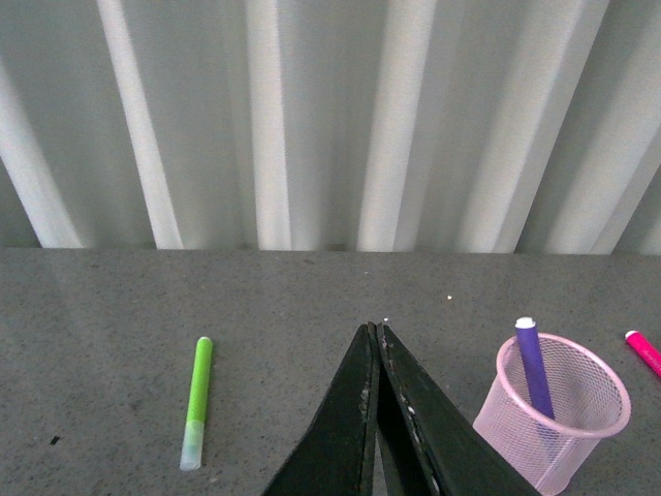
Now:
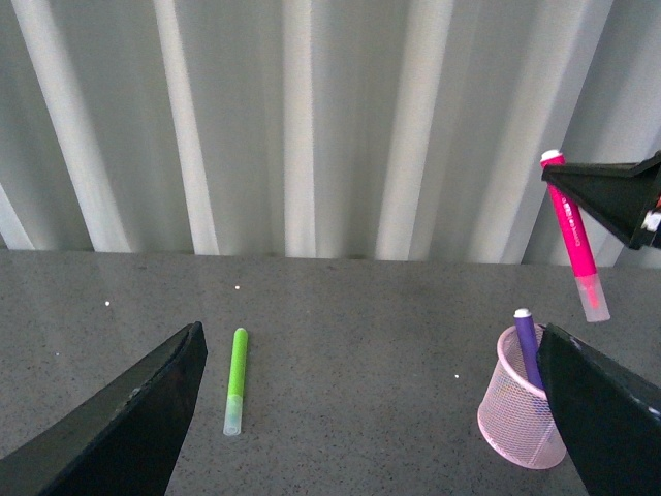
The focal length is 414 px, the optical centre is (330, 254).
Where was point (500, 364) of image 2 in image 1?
[499, 381]
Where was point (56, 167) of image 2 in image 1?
out of view
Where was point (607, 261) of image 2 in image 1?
[606, 249]
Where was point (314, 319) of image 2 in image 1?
[289, 323]
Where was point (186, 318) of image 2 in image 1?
[142, 326]
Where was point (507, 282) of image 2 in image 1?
[500, 274]
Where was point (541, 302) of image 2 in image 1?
[537, 296]
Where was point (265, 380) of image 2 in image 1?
[232, 399]
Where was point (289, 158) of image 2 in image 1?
[258, 140]
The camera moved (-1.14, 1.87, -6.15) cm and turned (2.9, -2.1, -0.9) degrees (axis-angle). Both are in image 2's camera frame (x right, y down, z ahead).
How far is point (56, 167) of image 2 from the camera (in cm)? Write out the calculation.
In image 1: out of view, so can't triangulate
Depth ≈ 60.8 cm
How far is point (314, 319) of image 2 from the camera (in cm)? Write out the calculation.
In image 1: (289, 323)
Lens distortion: small
Without the rotation = (289, 323) rotated by (-2.9, 2.1, 0.9) degrees = (303, 344)
Parallax in y = 344 - 319 = 25 px
Pixels from centre = 344 - 254 = 90 px
Depth = (focal length · move down - pixels from centre · move ahead) / parallax = (414 · 1.87 - 90 · (-6.15)) / 25 = (774.18 - (-553.5)) / 25 = 1327.68 / 25 = 53.1 cm
